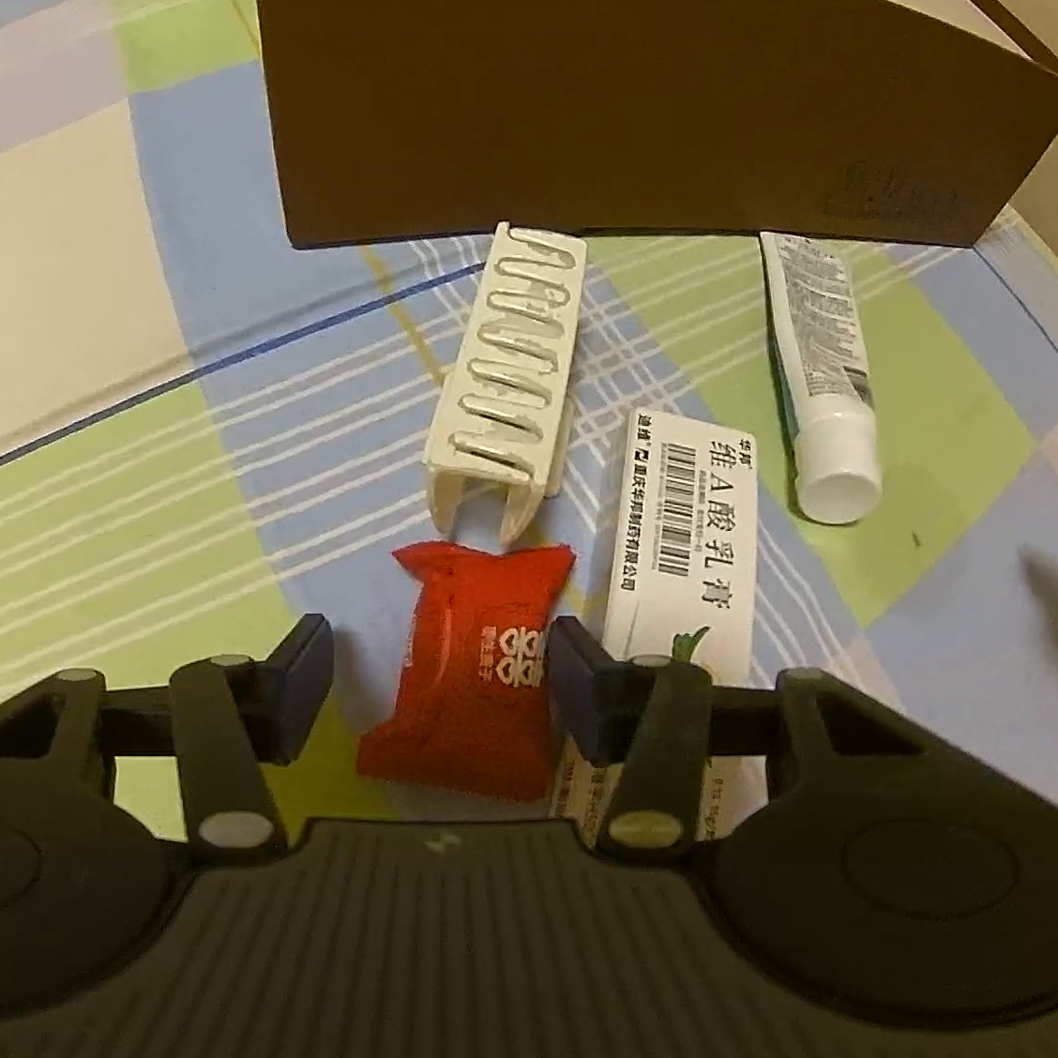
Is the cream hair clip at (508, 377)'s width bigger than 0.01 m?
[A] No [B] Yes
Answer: B
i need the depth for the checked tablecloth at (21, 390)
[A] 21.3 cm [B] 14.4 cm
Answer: A
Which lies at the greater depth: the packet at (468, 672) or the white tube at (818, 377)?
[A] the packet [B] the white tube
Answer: B
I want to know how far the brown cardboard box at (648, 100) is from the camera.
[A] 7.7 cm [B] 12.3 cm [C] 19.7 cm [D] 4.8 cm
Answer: C
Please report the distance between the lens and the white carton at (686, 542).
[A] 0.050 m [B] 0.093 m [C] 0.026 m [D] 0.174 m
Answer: D
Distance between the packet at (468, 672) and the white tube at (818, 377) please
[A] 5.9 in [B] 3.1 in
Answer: A
